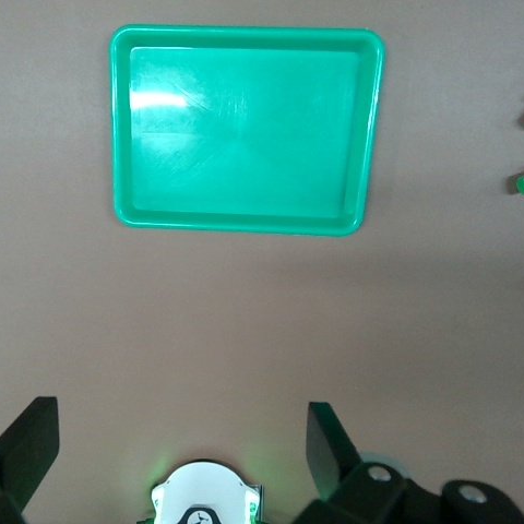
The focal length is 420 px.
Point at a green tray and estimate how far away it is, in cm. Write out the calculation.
Pixel: (243, 124)
Edges: (112, 128), (372, 132)
Apparent span = √((372 − 112)² + (132 − 128)²) = 260 px
Physical span ≈ 33.3 cm
Distance from the camera = focal length × physical span / apparent span = 420 × 33.3 / 260 = 53.8 cm
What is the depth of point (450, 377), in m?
0.655
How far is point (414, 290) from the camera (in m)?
0.618
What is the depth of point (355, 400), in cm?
67.5
